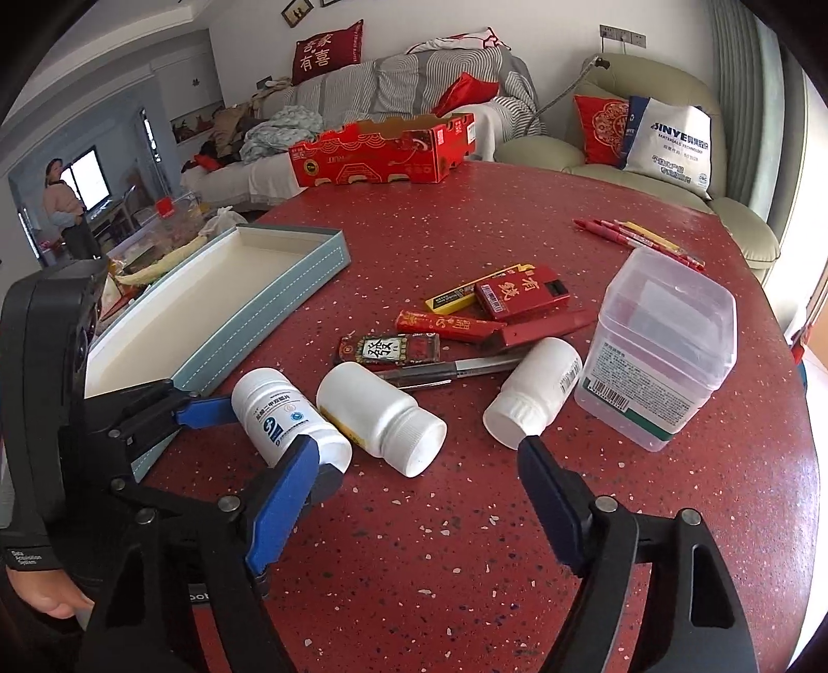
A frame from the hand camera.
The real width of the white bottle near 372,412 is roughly 3 cm.
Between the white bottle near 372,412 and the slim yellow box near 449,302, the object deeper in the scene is the slim yellow box.
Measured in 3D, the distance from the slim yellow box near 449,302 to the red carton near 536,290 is 6 cm.
